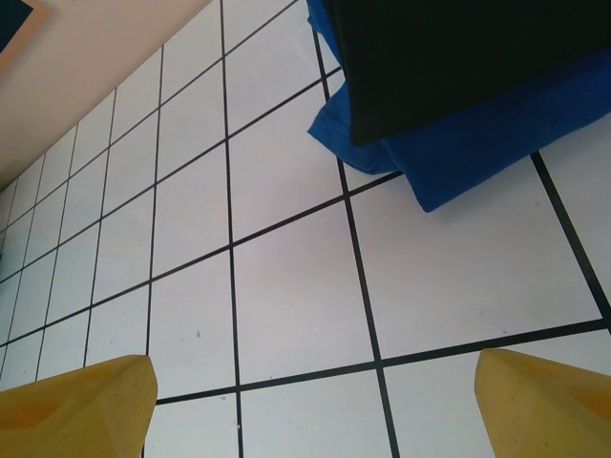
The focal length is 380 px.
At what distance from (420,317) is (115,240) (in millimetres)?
324

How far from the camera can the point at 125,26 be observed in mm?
430

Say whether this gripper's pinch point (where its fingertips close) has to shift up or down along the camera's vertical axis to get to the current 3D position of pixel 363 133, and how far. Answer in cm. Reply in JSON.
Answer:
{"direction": "up", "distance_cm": 8.4}

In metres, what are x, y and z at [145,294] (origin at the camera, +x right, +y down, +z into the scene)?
(-0.140, 0.054, 0.329)

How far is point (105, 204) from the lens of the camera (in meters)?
0.42

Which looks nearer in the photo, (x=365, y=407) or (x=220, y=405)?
(x=365, y=407)

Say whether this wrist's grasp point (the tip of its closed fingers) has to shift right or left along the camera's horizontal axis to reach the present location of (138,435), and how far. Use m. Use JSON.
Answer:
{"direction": "left", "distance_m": 0.040}

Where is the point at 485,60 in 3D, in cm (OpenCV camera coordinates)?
(8.1, -7.7, 16.7)

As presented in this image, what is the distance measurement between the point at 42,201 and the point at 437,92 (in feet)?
1.89

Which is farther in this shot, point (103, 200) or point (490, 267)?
point (103, 200)

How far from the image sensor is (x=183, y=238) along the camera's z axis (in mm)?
319

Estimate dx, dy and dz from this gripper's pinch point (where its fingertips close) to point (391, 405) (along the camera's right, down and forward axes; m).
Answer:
(0.040, 0.050, 0.090)

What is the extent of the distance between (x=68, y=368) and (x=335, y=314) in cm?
30.9

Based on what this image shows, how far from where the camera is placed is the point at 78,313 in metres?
0.39

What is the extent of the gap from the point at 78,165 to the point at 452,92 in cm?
49.6

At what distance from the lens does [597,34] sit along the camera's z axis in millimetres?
151

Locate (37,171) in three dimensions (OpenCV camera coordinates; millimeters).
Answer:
(-425, -98, 593)

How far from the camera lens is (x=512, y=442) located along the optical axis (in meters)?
0.08

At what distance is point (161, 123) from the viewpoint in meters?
0.40

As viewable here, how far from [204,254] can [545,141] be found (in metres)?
0.23

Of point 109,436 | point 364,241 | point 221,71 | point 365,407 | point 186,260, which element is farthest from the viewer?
point 221,71

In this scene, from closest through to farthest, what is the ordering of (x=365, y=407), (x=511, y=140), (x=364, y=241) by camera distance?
(x=511, y=140) → (x=365, y=407) → (x=364, y=241)

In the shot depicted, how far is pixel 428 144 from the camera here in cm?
18.3

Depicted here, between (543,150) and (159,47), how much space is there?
0.45m

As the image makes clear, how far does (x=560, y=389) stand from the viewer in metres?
0.07

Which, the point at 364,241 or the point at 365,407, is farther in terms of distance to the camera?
the point at 364,241

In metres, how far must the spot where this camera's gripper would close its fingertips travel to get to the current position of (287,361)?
0.14
